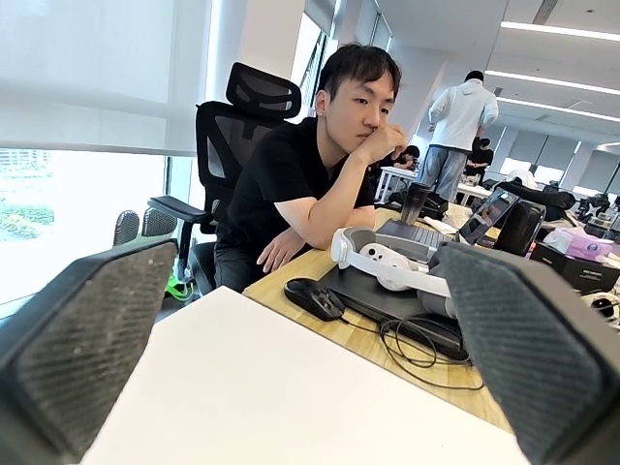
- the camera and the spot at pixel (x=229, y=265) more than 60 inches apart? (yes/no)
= No
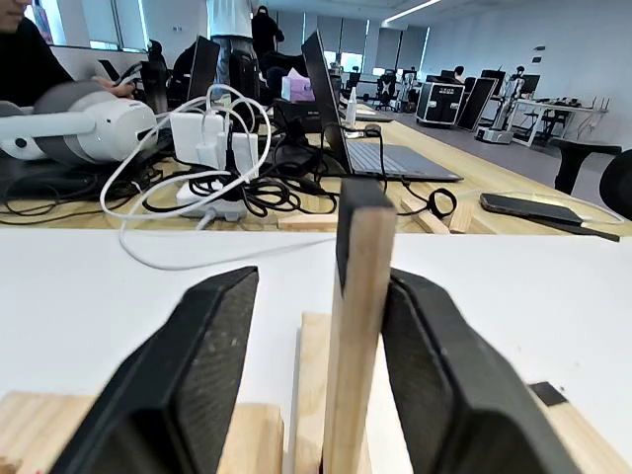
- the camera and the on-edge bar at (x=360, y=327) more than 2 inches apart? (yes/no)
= Yes
